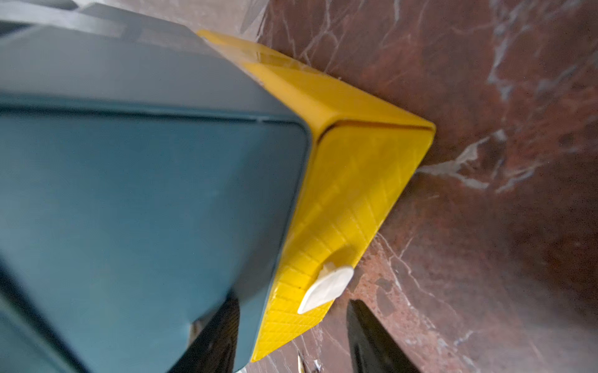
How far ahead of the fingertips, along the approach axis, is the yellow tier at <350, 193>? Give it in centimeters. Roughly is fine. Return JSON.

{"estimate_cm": 2}

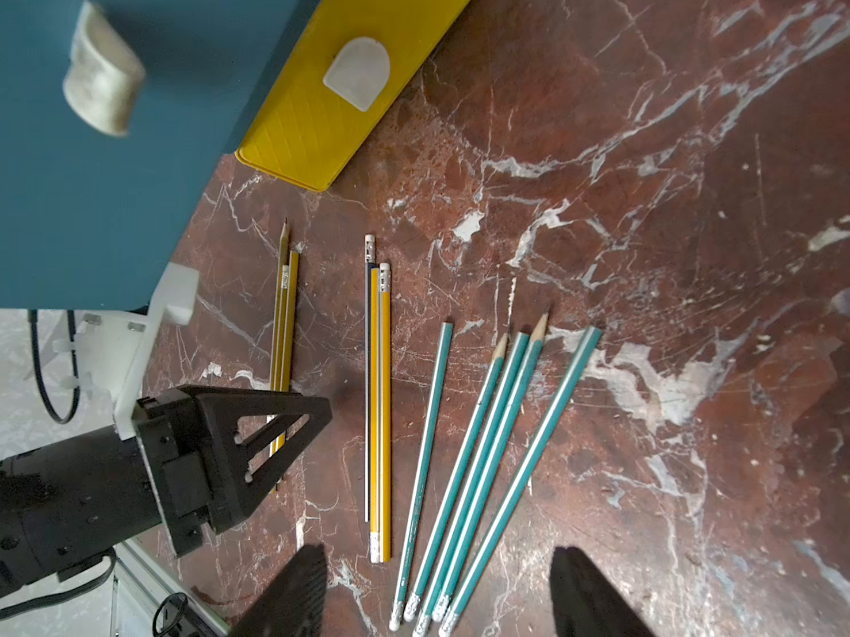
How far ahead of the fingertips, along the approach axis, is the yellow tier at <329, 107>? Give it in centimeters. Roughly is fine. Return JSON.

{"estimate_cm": 23}

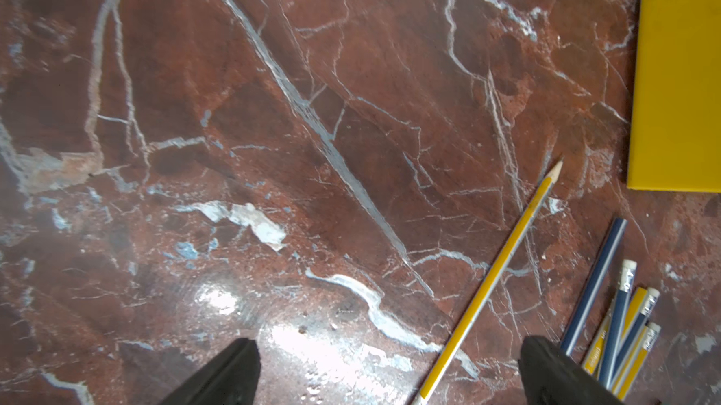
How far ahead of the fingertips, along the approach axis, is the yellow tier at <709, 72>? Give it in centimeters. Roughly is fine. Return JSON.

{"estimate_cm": 9}

